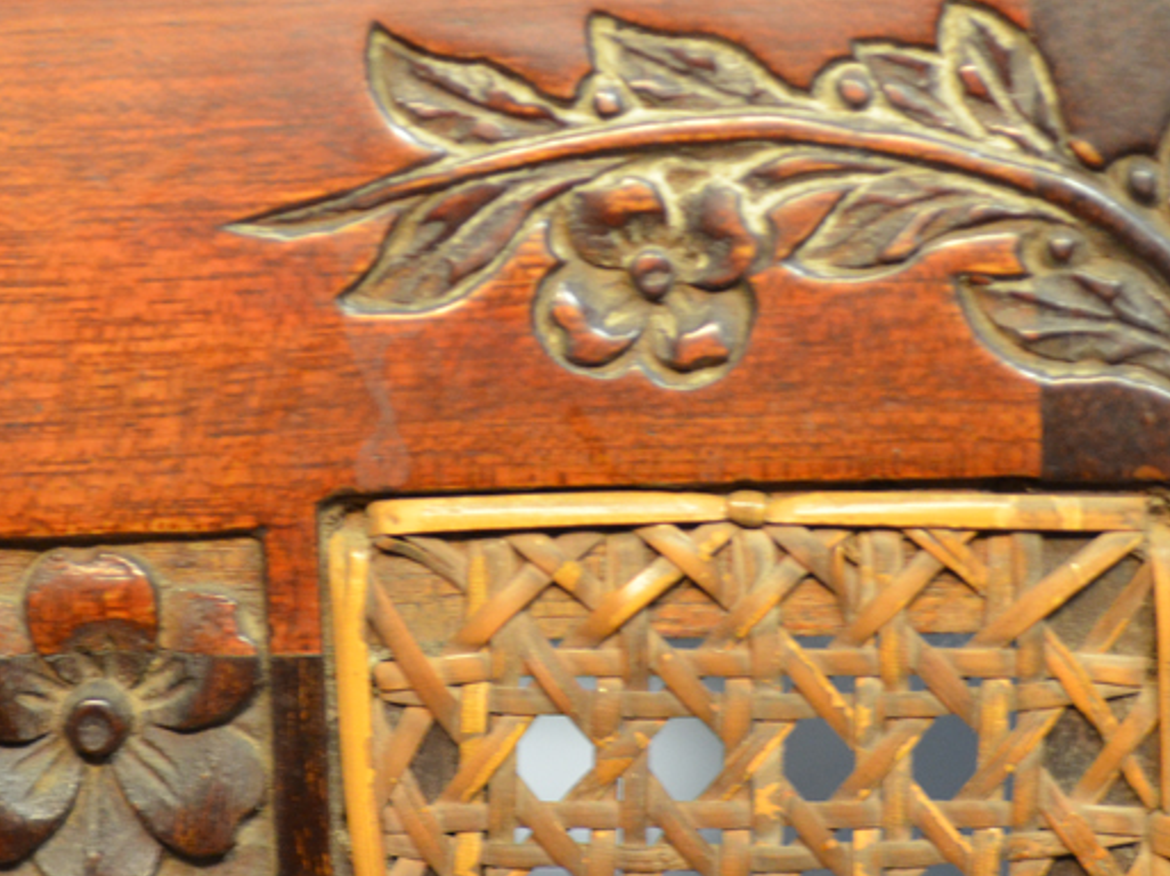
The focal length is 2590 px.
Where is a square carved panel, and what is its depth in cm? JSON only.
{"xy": [94, 722], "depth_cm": 25.6}
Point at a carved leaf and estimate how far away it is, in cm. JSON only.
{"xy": [904, 220], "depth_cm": 25.0}
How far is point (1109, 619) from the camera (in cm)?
25.3
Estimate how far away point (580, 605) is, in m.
0.255
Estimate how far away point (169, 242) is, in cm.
25.2
